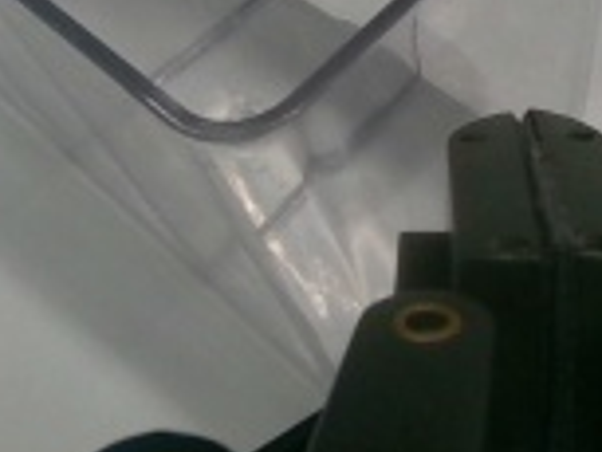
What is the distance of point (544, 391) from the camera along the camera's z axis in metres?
0.077

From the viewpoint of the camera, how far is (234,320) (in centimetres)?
15.8

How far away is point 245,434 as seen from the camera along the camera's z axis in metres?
0.145

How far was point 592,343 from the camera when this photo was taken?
0.244ft

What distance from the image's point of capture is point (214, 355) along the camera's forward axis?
0.156m

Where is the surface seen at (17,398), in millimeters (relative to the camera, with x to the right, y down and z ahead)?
(-47, 29, 160)

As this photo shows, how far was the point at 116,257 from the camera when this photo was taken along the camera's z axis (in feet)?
0.556

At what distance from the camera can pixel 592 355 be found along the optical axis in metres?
0.075

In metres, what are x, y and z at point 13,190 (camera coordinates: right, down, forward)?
(-0.056, -0.008, 0.181)

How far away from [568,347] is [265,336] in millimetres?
84

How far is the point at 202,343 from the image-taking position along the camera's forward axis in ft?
0.517

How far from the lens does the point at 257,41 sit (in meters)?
0.189

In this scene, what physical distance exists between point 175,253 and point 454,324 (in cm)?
9.9

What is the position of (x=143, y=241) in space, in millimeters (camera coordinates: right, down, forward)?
(-29, 2, 170)
